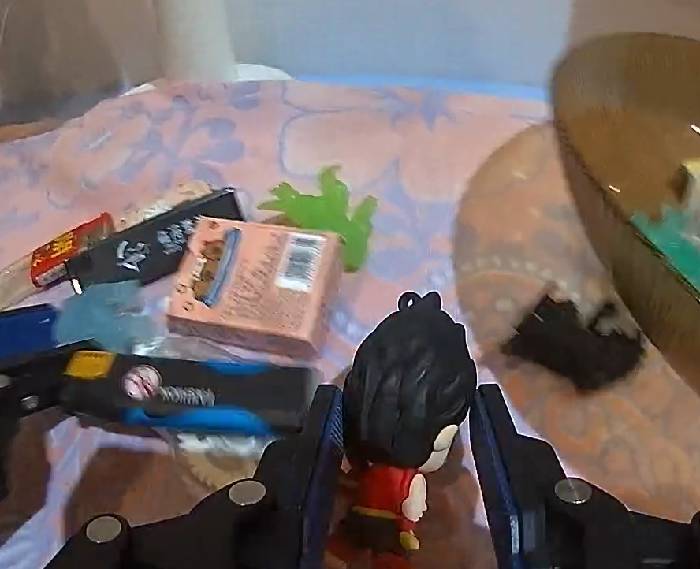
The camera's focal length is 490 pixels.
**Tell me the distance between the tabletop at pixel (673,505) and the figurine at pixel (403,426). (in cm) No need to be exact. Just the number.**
9

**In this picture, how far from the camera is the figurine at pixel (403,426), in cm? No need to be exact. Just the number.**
11

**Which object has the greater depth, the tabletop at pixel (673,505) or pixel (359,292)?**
pixel (359,292)

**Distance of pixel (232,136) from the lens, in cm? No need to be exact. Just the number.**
25

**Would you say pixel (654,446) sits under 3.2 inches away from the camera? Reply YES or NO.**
NO

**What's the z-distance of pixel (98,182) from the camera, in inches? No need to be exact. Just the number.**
9

